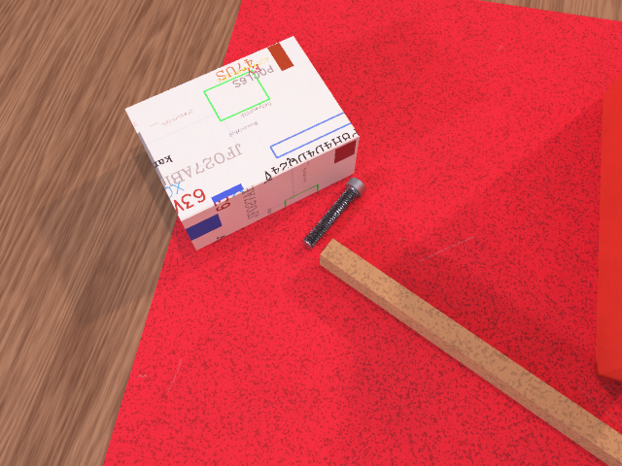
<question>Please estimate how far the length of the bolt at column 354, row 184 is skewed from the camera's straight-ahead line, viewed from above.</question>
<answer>Approx. 38 deg.</answer>
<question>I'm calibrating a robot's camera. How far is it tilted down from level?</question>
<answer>Approx. 68 deg.</answer>
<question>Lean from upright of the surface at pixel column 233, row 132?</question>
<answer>Approx. 90 deg.</answer>
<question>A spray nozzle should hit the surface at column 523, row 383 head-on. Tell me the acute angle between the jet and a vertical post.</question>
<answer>Approx. 0 deg.</answer>
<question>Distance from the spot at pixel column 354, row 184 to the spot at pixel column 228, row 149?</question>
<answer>Approx. 8 cm.</answer>
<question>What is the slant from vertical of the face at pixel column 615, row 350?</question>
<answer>Approx. 0 deg.</answer>
